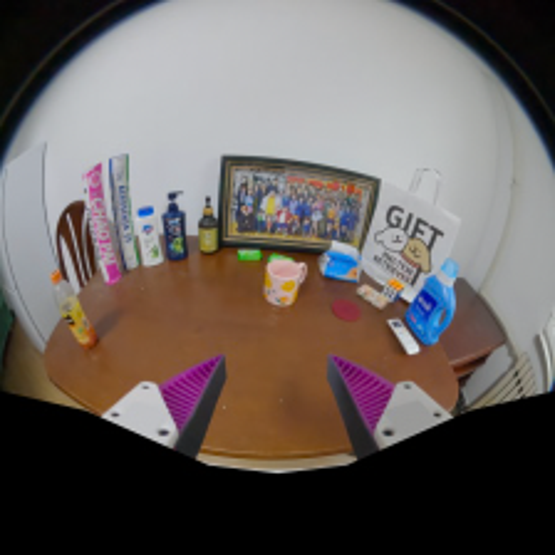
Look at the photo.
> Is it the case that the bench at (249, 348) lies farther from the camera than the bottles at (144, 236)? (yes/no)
no
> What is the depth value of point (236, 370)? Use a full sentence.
Point (236, 370) sits 41.6cm from the camera.
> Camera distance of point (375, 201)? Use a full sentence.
Looking through the camera, point (375, 201) is about 78.5cm away.
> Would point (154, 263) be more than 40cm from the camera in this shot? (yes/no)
yes
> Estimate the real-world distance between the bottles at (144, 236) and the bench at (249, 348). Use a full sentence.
distance from the bottles at (144, 236) to the bench at (249, 348) is roughly 49.0cm
